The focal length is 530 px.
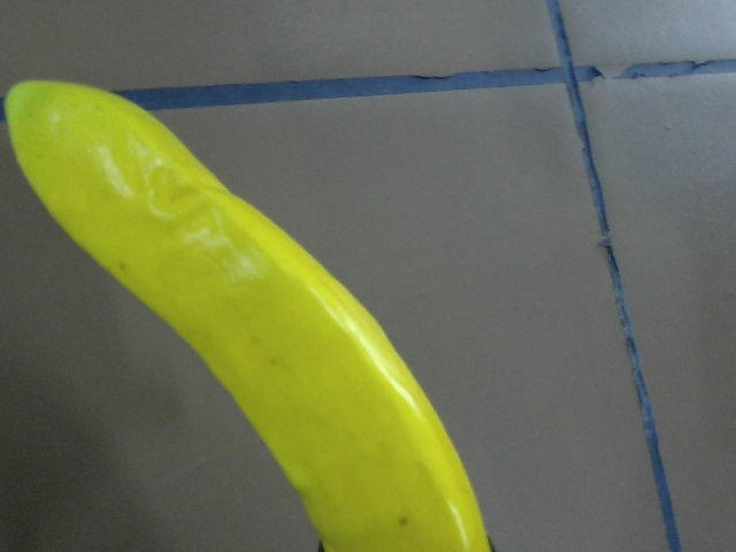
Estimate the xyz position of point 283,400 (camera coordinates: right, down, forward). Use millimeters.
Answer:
(-21, 30, 132)

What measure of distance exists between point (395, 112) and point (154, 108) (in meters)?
0.122

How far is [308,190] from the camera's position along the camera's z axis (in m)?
0.267

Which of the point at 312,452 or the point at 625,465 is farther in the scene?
the point at 625,465

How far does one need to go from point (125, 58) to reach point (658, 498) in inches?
15.50

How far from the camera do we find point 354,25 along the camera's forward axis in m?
0.284

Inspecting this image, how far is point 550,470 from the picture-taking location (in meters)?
0.311

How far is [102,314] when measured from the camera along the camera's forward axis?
22.8cm

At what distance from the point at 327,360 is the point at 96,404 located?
14.5 cm

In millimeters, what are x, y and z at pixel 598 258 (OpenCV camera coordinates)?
(146, -13, 339)

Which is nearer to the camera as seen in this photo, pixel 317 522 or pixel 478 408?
pixel 317 522

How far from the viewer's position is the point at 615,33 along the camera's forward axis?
361 mm

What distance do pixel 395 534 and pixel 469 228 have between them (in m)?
0.202

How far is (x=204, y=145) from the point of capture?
0.249 meters

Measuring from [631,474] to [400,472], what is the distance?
271mm

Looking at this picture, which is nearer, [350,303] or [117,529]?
[350,303]

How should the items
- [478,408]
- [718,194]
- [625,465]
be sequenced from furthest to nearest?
[718,194], [625,465], [478,408]

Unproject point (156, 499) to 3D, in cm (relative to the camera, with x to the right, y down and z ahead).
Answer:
(-9.1, 9.5, 23.0)

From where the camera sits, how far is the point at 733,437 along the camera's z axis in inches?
14.76

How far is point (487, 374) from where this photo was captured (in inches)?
11.80

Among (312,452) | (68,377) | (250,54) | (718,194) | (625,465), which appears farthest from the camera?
(718,194)

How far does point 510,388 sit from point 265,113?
0.654 ft

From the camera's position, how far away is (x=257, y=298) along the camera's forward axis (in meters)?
0.129
